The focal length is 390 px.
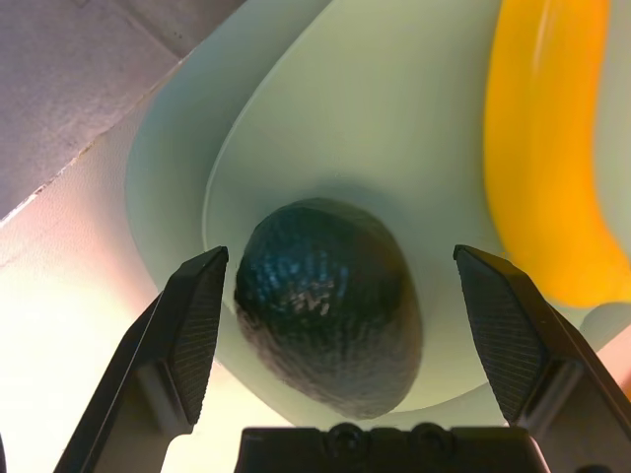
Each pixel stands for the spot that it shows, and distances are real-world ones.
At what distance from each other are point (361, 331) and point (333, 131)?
7.4 centimetres

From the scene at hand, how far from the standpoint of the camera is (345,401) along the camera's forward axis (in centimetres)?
12.7

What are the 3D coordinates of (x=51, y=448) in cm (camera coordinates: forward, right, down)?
(16.5, -11.1, 9.1)

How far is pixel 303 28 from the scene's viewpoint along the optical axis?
0.14 meters

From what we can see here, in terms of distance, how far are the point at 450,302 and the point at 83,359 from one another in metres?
0.15

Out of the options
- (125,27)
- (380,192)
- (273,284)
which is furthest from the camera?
(125,27)

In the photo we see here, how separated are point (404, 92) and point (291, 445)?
0.13 meters

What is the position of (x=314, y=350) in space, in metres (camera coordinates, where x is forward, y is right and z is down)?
(0.115, 0.001, 0.034)

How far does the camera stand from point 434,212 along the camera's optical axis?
0.16 metres

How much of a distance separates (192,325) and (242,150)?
7.3 centimetres

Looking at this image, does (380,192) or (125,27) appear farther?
(125,27)

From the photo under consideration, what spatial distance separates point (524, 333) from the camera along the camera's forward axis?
86 millimetres

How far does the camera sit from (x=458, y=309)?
16.5 centimetres

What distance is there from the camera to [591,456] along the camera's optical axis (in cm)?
7.1

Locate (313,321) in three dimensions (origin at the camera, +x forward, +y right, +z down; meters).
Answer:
(0.112, 0.001, 0.025)

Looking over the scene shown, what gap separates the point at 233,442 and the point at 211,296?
0.10 meters

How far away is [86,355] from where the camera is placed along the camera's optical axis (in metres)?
0.16

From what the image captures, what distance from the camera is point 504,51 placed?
5.34 inches

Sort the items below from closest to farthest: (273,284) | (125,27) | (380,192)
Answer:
1. (273,284)
2. (380,192)
3. (125,27)

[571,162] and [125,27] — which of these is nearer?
[571,162]

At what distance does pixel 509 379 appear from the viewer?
0.09 meters

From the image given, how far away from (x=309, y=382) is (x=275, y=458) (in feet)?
0.21
